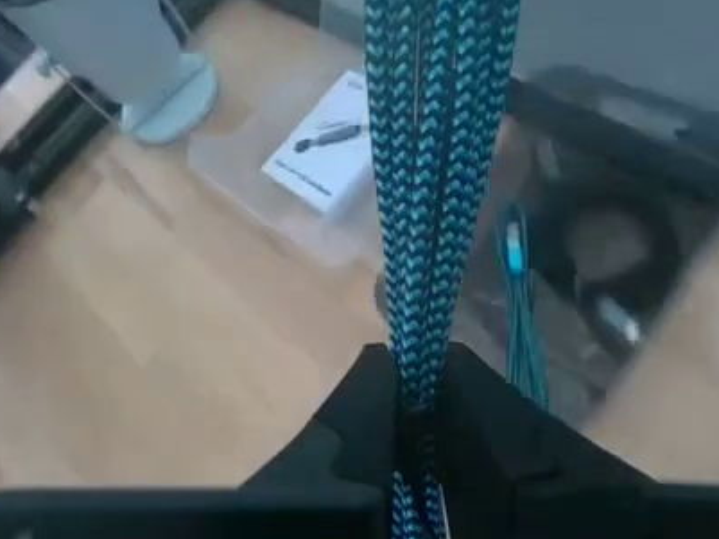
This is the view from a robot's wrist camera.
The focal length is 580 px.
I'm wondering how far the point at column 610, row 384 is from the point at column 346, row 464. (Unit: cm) 33.4
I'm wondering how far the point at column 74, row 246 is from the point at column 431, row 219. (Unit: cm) 52.7
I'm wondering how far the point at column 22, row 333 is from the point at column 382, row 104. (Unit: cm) 52.9
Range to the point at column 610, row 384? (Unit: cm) 35.5
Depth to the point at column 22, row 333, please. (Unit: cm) 51.1
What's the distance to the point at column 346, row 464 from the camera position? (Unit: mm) 64
